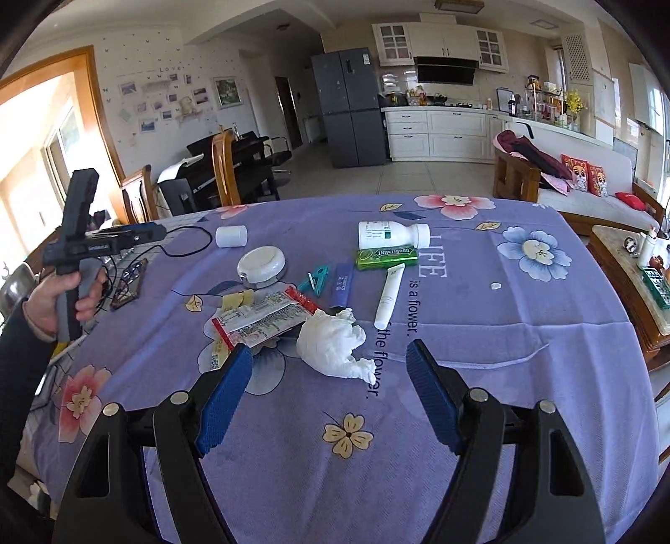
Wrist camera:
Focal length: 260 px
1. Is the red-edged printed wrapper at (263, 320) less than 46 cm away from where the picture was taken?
Yes
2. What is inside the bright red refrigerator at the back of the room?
The fridge is dark grey, not red, and its doors are closed.
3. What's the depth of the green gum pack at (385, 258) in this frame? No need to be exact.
32 cm
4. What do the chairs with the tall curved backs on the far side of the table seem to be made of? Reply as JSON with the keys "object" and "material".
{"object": "chairs", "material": "wood"}
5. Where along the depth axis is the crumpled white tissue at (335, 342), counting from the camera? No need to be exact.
21 cm
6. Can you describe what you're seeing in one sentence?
Two dark gripper jaws with blue pads reach over a table with a flowered cloth holding a bottle, tubes, a packet and other small items, with a hand holding a dark device at the left and an open kitchen behind.
